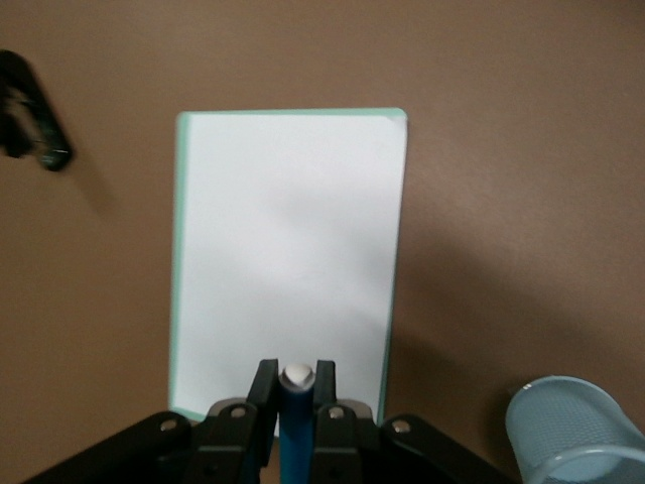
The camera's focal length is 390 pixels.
### Estimate the camera's range to point <377, 273>.
331 millimeters

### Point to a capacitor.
I can't tell, because I don't see any capacitor.

### How far is the blue marker at <295, 429> to point <499, 134>?
259 millimeters

### Where in the image do you see the white clipboard, and how far from the camera (in millimeters)?
<287, 253>, 355 millimeters

